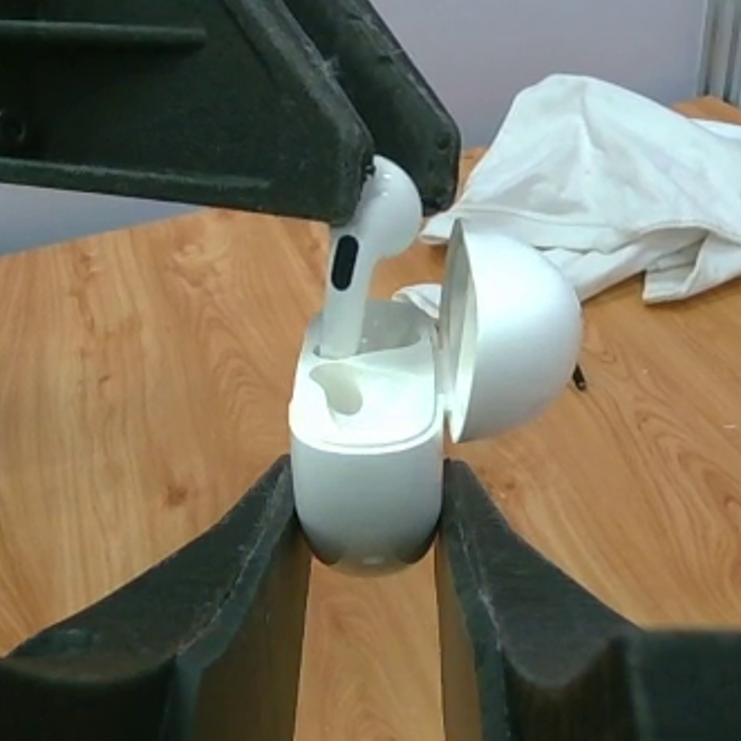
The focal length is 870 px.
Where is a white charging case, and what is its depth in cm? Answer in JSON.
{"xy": [480, 370], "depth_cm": 10.5}
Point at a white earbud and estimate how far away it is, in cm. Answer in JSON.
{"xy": [386, 224], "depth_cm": 11.7}
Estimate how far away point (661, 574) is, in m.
0.40
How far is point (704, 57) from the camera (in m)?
0.88
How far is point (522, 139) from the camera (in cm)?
68.4
